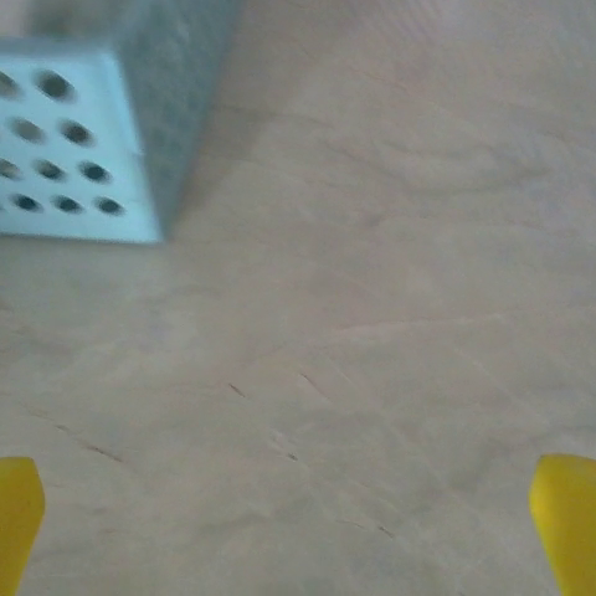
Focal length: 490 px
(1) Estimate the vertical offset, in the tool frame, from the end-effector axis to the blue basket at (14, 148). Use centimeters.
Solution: The up/down offset of the blue basket at (14, 148) from the tool axis, in the tool frame, is 5.0 cm up.
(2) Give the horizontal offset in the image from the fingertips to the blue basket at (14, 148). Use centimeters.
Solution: Roughly 8.0 cm left for the blue basket at (14, 148).
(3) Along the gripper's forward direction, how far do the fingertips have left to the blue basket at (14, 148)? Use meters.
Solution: About 0.081 m, forward only.
